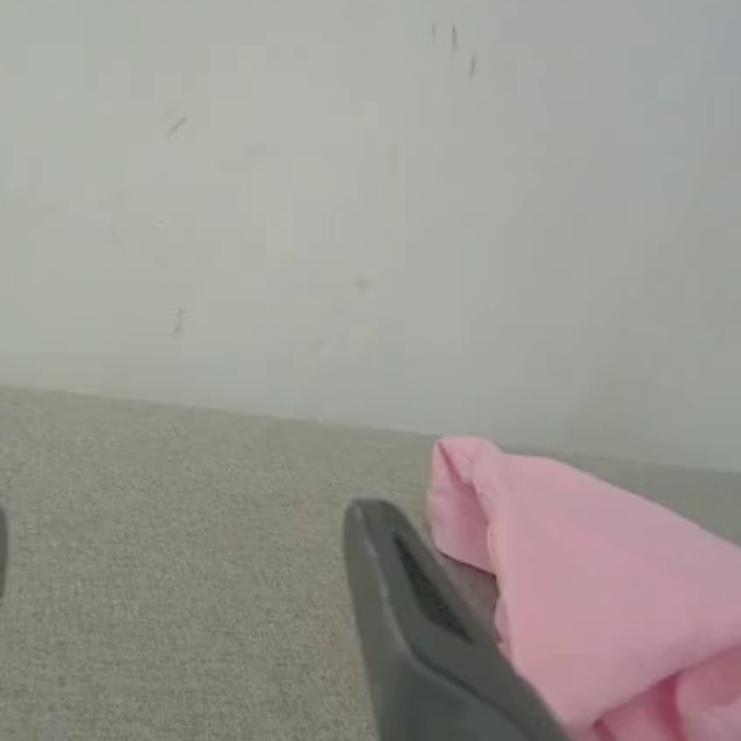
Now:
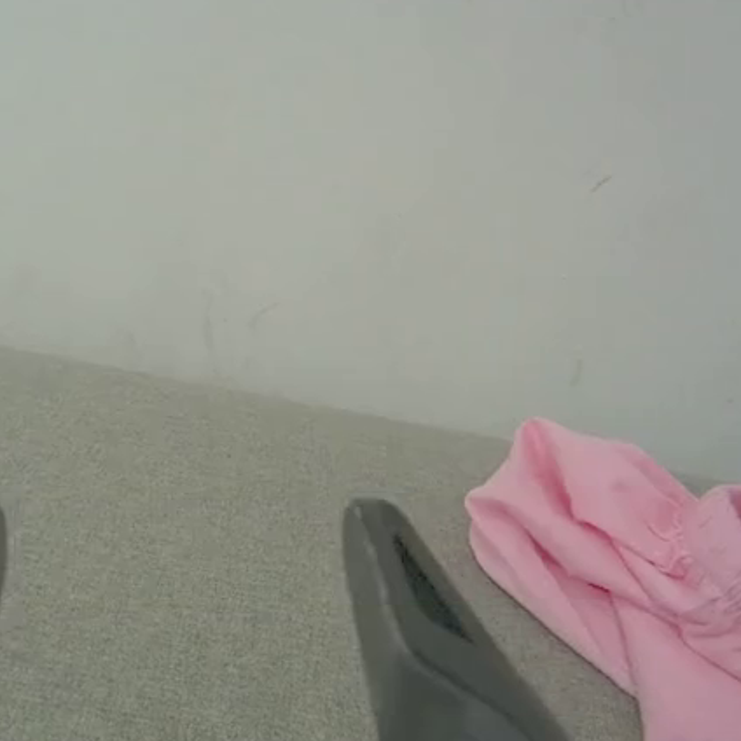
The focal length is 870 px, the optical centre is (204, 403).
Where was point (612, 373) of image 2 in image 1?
[213, 318]
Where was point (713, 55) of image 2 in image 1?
out of view
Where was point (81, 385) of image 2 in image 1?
out of view
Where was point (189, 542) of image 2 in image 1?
out of view
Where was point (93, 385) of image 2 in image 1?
out of view
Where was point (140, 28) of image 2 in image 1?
out of view
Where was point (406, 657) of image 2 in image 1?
on the gripper
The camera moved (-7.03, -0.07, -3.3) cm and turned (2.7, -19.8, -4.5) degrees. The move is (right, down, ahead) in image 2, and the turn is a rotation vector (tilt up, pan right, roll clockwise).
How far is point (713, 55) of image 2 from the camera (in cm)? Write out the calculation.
Same point in image 1: out of view, so can't triangulate
Depth ≈ 50.5 cm
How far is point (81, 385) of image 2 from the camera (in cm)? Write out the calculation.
Same point in image 1: out of view, so can't triangulate
Depth ≈ 46.3 cm
